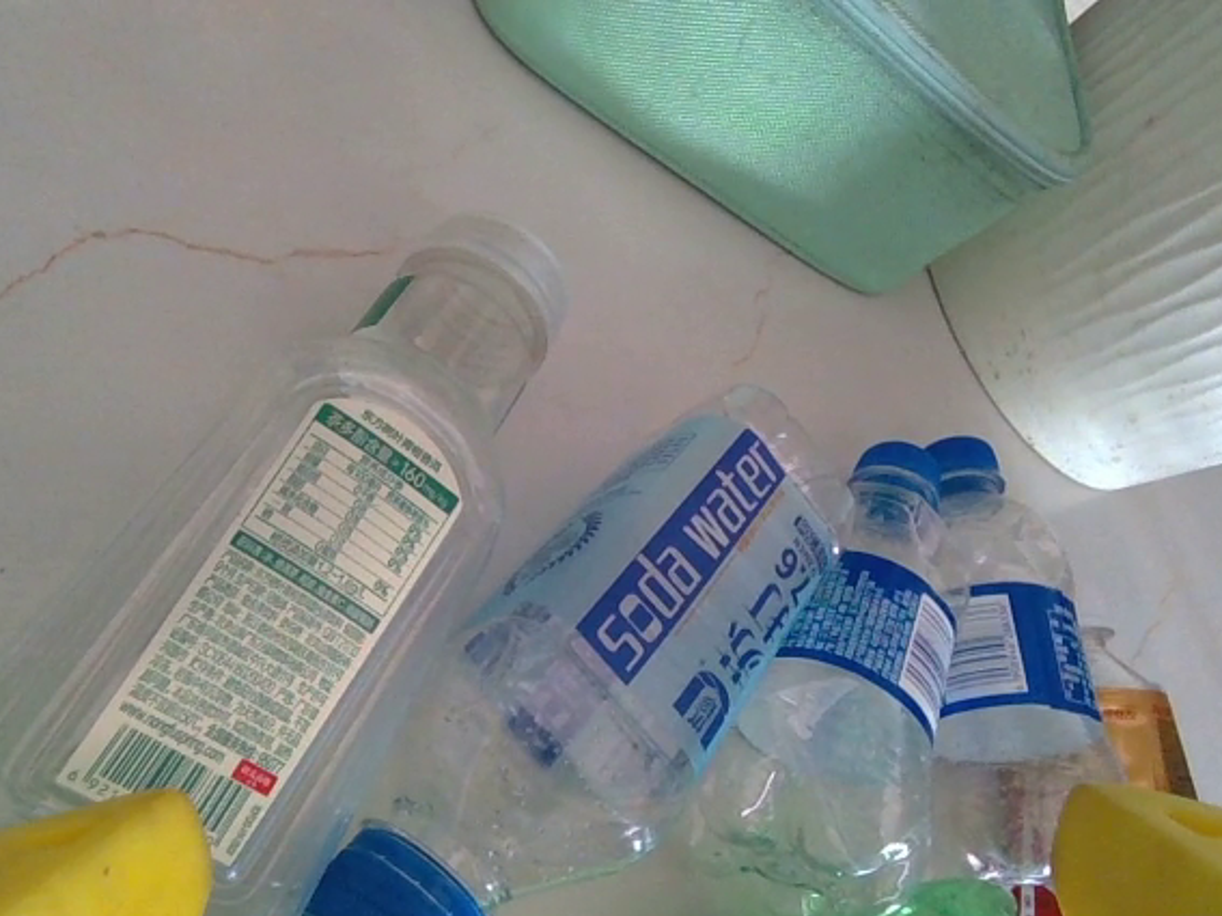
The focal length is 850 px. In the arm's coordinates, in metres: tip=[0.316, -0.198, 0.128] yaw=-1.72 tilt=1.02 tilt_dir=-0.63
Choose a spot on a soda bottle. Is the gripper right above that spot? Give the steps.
Soda bottle: pixel (667, 615)
Going straight down, the gripper lands at: (382, 850)
Error right in the image ≈ 0.050 m
Error up in the image ≈ 0.046 m
Image right, in the arm's axes = (cos(yaw), sin(yaw)) = (cos(-1.72), sin(-1.72)) = (-0.149, -0.989)
Image up, in the arm's axes = (-sin(yaw), cos(yaw)) = (0.989, -0.149)
Move = error right × image right + error up × image up = 0.050 × (-0.149, -0.989) + 0.046 × (0.989, -0.149) = (0.038, -0.056) m
Target = tip + move = (0.316, -0.198) + (0.038, -0.056) = (0.354, -0.254) m
Length of the move = √(0.038² + (-0.056)²) = 0.068 m
Lined up (within 0.02 m)? 0.068 ≥ 0.02, so no
